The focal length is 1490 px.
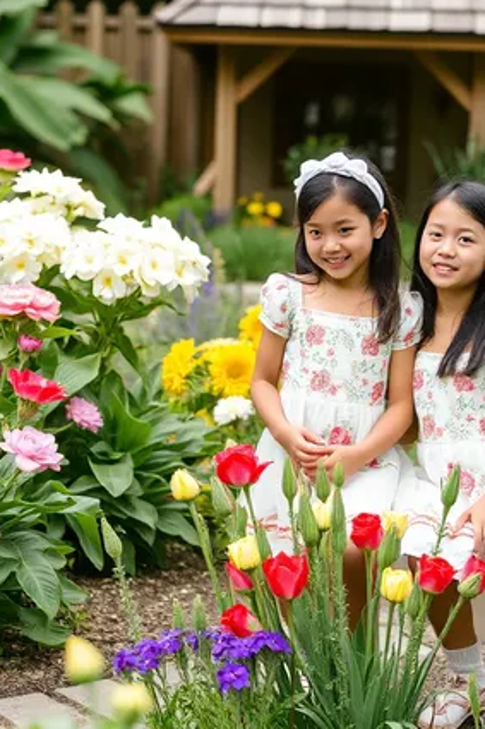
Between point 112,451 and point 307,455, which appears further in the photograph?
point 112,451

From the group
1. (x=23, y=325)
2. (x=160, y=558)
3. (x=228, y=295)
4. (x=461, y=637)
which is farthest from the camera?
(x=228, y=295)

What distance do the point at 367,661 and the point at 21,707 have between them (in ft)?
3.04

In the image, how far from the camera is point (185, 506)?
4.19 meters

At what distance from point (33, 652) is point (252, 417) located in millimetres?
1376

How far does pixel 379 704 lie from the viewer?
246cm

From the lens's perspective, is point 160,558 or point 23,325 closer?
point 23,325

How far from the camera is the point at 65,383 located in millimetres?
3699

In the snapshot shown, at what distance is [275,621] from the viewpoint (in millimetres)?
2501

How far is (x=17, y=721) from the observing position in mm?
2990

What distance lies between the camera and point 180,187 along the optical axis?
13.4m

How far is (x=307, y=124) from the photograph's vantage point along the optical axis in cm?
1470

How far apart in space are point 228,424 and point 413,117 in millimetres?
10431

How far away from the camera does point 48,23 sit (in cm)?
1342

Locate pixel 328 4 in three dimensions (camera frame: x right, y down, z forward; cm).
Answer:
(63, -264, 1081)

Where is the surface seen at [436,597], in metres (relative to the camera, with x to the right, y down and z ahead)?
(0.37, 0.45, 2.86)

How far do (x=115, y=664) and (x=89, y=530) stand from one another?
1.10 metres

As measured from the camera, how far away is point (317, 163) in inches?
120

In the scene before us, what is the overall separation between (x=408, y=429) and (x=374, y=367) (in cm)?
15

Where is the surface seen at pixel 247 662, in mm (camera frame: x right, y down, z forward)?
(9, 492, 2473)

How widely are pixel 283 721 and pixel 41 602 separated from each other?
2.70ft

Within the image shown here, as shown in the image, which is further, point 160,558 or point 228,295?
point 228,295

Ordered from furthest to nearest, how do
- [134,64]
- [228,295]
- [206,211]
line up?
1. [134,64]
2. [206,211]
3. [228,295]
